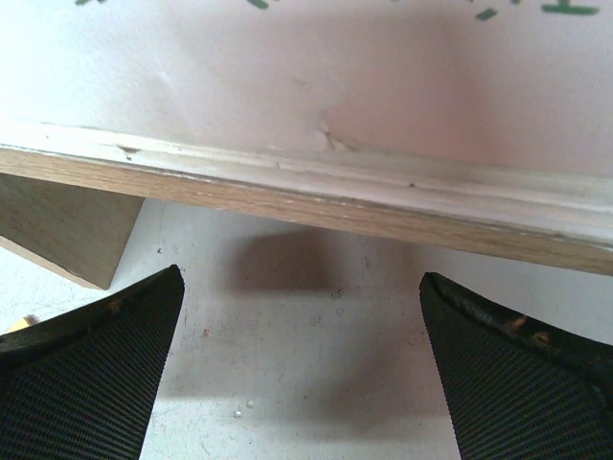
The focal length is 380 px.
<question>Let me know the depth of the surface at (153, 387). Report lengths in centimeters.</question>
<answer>12 cm.</answer>
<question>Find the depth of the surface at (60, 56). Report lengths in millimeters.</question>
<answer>57 mm.</answer>
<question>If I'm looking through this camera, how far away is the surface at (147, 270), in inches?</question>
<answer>7 in.</answer>
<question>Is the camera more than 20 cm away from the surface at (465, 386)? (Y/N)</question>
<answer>N.</answer>
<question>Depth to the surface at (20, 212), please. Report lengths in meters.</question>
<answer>0.12 m.</answer>
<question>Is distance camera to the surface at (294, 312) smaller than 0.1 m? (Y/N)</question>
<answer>N.</answer>
